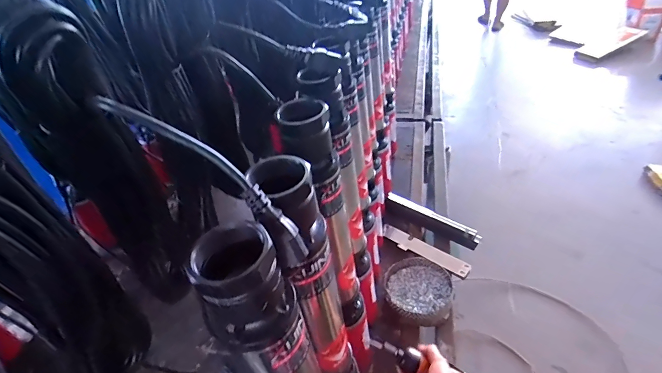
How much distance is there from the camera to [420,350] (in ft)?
2.047

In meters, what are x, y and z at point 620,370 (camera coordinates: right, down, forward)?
(1.101, 0.697, 1.403)

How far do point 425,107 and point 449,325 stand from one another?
3.122ft

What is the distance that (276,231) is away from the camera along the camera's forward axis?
0.878 ft

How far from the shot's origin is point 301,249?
10.80 inches

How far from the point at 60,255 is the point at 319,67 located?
306 millimetres

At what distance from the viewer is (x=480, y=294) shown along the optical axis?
5.533 ft

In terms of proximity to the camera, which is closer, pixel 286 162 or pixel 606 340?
pixel 286 162

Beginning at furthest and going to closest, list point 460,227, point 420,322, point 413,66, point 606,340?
point 413,66
point 606,340
point 460,227
point 420,322

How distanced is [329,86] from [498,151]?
7.690 ft

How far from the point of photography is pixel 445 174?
123.8 centimetres

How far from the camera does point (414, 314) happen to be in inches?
29.07

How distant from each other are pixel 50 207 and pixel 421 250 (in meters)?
0.752

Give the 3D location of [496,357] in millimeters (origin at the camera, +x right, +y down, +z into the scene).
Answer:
(656, 675, 1465)

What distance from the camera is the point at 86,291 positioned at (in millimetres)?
304

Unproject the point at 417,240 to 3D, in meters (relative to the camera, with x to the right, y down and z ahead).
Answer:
(0.211, 0.133, 0.903)

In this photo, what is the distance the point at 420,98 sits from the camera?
1.533 metres

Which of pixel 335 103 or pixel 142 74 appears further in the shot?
pixel 335 103

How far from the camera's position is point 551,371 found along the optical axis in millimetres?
1410

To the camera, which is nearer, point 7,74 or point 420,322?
point 7,74

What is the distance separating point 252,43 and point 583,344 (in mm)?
1734

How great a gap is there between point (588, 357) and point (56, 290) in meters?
1.775

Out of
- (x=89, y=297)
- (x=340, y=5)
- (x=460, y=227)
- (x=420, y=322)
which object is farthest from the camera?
(x=460, y=227)
